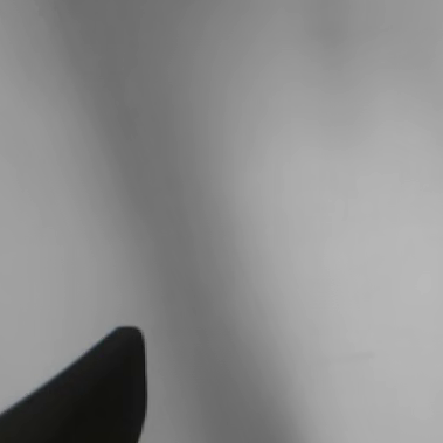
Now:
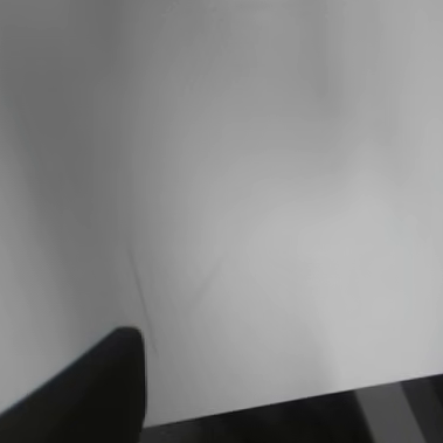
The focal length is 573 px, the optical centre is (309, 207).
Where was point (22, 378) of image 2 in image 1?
out of view
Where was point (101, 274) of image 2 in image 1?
out of view
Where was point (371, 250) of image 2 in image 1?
out of view
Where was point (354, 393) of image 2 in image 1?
out of view
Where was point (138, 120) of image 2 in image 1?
out of view
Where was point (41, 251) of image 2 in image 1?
out of view
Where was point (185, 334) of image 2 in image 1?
out of view
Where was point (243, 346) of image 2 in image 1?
out of view
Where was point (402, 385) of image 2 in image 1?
out of view
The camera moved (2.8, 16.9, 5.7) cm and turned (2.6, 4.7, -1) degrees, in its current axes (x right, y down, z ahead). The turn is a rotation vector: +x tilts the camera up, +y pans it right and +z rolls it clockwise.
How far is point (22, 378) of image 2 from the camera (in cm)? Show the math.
Match in image 1: out of view, so can't triangulate
Estimated depth ≈ 24.7 cm
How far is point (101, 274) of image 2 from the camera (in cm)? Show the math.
Match in image 1: out of view, so can't triangulate
Estimated depth ≈ 24.1 cm
